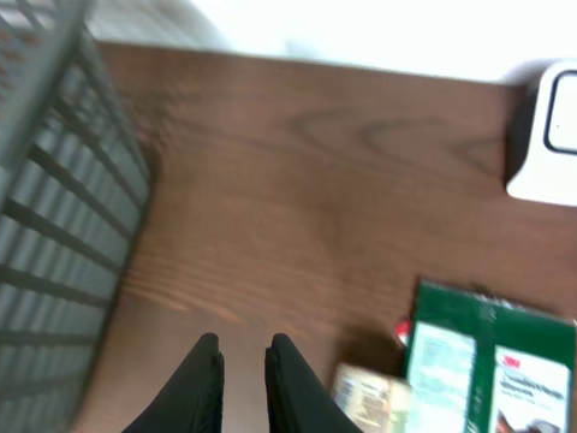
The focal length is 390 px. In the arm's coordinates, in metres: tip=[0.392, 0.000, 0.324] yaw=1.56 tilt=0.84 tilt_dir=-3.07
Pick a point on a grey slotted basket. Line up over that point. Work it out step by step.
Grey slotted basket: pixel (0, 168)
Spot straight below the gripper: (266, 367)
Offset right in the picture ≈ -0.125 m
Offset up in the picture ≈ 0.089 m
Picture right, in the arm's axes = (cos(yaw), sin(yaw)) = (cos(1.56), sin(1.56)) = (0.011, 1.000)
Picture up, in the arm's axes = (-sin(yaw), cos(yaw)) = (-1.000, 0.011)
Move = offset right × picture right + offset up × picture up = -0.125 × (0.011, 1.000) + 0.089 × (-1.000, 0.011) = (-0.090, -0.124) m
New position = tip + move = (0.392, 0.000) + (-0.090, -0.124) = (0.302, -0.124) m
Length of the move = √((-0.090)² + (-0.124)²) = 0.153 m
Already lined up (within 0.02 m)? 0.153 ≥ 0.02, so no
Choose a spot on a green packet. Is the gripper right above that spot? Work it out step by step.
Green packet: pixel (492, 349)
Spot straight below the gripper: (266, 367)
Offset right in the picture ≈ 0.210 m
Offset up in the picture ≈ 0.015 m
Picture right, in the arm's axes = (cos(yaw), sin(yaw)) = (cos(1.56), sin(1.56)) = (0.011, 1.000)
Picture up, in the arm's axes = (-sin(yaw), cos(yaw)) = (-1.000, 0.011)
Move = offset right × picture right + offset up × picture up = 0.210 × (0.011, 1.000) + 0.015 × (-1.000, 0.011) = (-0.013, 0.210) m
New position = tip + move = (0.392, 0.000) + (-0.013, 0.210) = (0.379, 0.210) m
Length of the move = √((-0.013)² + 0.210²) = 0.210 m
Lined up (within 0.02 m)? 0.210 ≥ 0.02, so no
